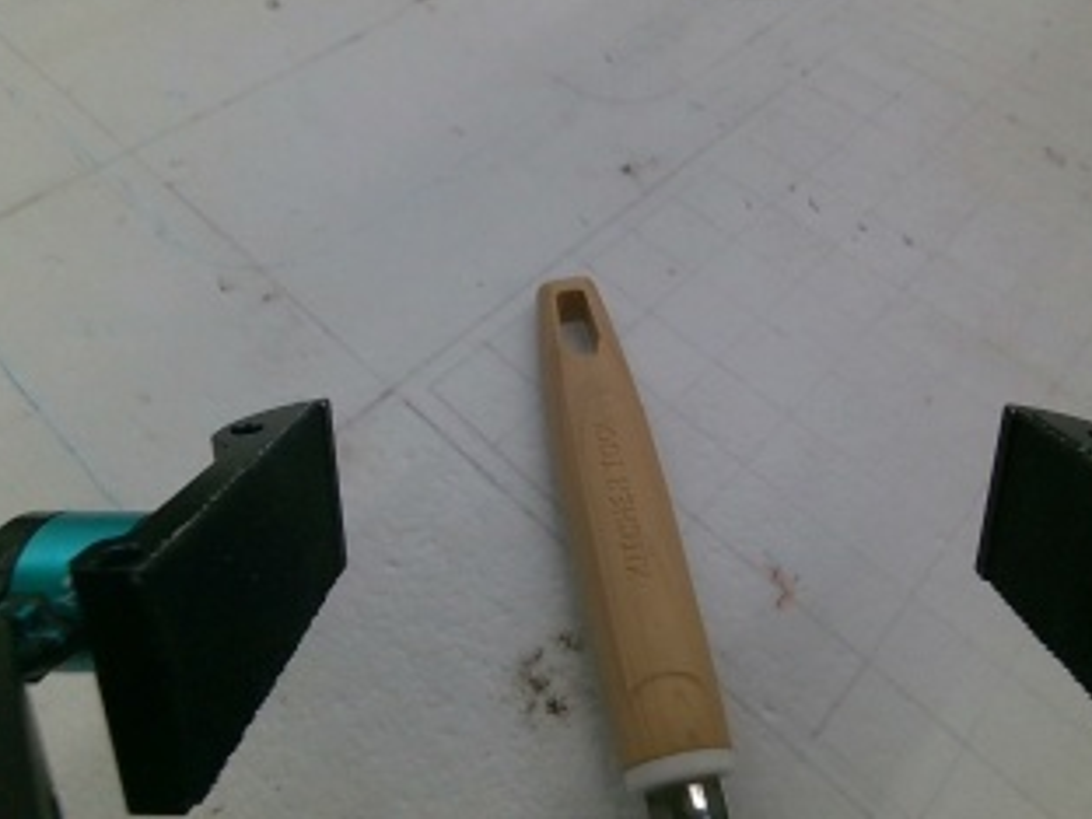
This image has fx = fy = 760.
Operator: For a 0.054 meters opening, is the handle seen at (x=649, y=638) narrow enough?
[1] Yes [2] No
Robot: 1
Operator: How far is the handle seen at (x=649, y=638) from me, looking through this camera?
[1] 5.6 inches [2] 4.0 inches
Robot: 1
